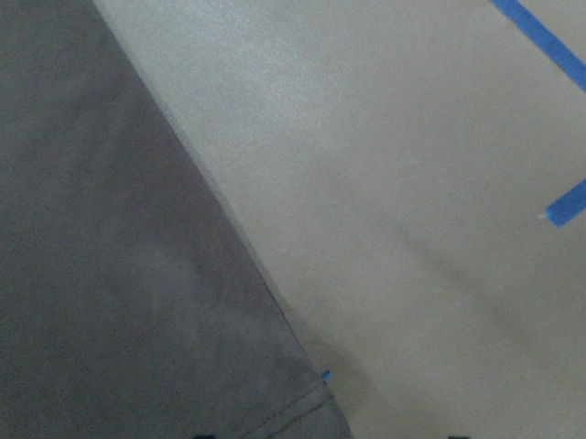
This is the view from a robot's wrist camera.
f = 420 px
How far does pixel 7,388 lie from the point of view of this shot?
0.196 m

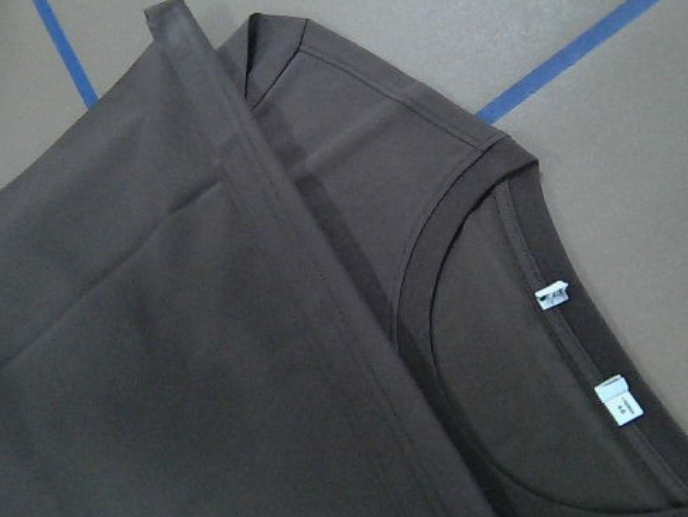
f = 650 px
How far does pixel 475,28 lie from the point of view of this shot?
0.338 m

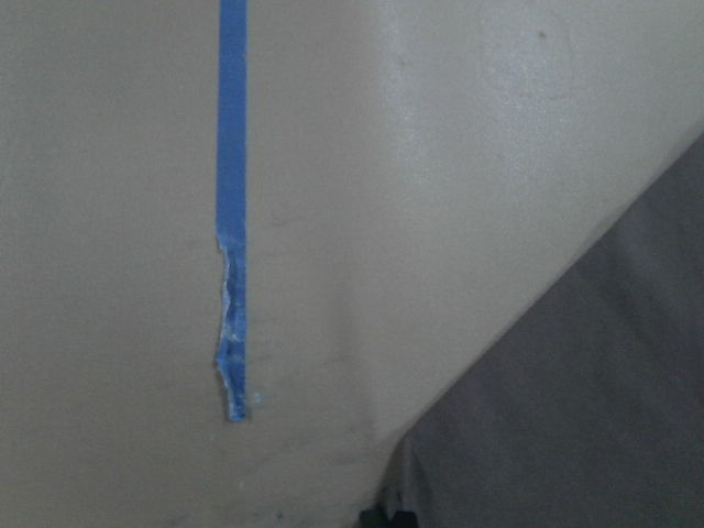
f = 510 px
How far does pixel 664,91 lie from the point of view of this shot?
0.207 m

